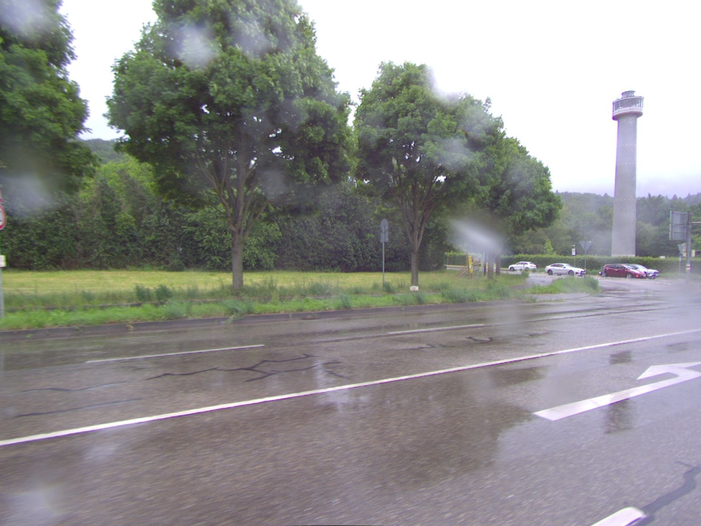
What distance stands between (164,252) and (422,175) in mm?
31474

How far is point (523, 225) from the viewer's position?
40145mm

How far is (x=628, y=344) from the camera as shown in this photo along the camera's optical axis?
323 inches

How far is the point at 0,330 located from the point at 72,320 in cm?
128

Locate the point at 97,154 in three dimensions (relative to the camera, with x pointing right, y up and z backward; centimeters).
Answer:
(-937, 387, -1570)

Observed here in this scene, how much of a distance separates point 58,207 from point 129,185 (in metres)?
7.08

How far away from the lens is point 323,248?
167 feet

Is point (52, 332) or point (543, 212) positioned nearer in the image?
point (52, 332)

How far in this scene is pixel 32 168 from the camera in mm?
14236

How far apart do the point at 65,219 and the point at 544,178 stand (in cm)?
4352

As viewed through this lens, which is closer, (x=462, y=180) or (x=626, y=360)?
(x=626, y=360)

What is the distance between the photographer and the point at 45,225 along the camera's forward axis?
1502 inches

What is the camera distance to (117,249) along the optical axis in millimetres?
40711

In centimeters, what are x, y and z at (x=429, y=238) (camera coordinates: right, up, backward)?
(1099, 329, -6086)

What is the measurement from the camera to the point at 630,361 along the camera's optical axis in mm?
6805

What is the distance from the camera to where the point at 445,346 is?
7.84m

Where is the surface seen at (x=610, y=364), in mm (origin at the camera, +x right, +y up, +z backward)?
(3920, -1478, -6619)

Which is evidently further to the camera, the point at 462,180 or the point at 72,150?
the point at 462,180

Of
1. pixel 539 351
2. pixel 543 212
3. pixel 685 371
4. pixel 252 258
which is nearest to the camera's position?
pixel 685 371

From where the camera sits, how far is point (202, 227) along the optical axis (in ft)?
141

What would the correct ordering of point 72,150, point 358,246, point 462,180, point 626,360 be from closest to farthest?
point 626,360 → point 72,150 → point 462,180 → point 358,246

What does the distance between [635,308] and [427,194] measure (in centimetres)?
1214

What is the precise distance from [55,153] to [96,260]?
2998cm
